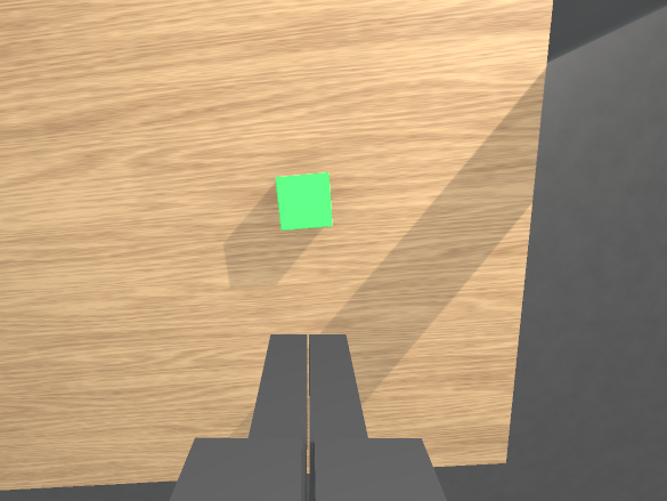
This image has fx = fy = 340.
(1) Does reaching the surface at (237, 339) mean moving the hand left or right?
Solution: left
(2) sideways and vertical correction to aim the gripper at the cube? Answer in inches. Count right and up as positive.
Solution: [-0.2, 0.9]
(3) What planar move lines the claw up with the surface at (465, 102), no forward motion? Answer in inches. Positive means right and up.
Solution: [7.2, 5.0]
(4) Would you say the surface at (362, 0) is left or right of the gripper?
Solution: right
(5) I need the approach-axis distance from the fingertips to the cube. Answer in inches.
Solution: 10.5
